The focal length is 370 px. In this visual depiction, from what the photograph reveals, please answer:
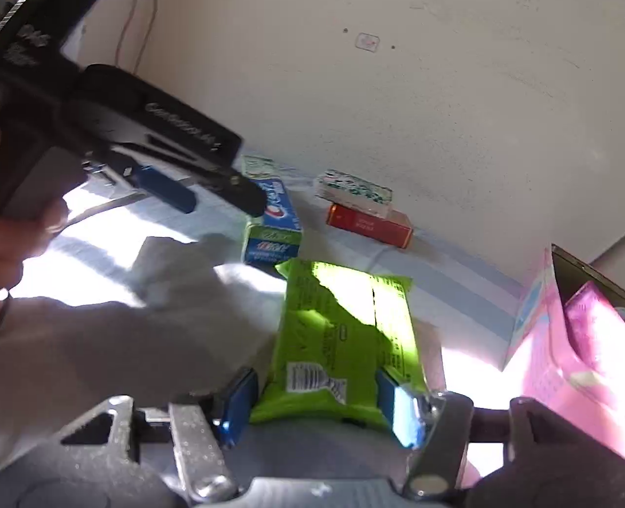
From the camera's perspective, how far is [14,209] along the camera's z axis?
11.2 centimetres

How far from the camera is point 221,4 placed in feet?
1.784

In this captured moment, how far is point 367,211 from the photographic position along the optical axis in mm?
338

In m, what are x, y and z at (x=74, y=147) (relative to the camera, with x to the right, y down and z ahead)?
(-0.093, -0.044, 0.118)

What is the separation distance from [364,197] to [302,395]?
23.1cm

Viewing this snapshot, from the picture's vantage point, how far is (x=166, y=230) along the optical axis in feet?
0.872

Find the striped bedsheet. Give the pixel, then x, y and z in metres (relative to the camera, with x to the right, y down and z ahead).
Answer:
(458, 278), at (0.146, 0.022, 0.348)

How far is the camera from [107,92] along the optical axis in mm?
103

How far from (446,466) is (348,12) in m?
0.550

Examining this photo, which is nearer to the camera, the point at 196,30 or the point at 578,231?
the point at 578,231

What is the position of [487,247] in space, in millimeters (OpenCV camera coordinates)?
(227, -12, 439)

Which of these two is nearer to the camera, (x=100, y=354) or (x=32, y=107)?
(x=32, y=107)

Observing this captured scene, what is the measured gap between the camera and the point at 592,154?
33.6cm

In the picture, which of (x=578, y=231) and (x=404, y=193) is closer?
(x=578, y=231)

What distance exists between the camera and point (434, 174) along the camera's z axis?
453 mm

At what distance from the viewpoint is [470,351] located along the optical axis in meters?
0.237

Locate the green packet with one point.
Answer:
(345, 342)

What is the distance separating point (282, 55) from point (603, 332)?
54.7cm

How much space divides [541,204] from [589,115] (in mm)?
136
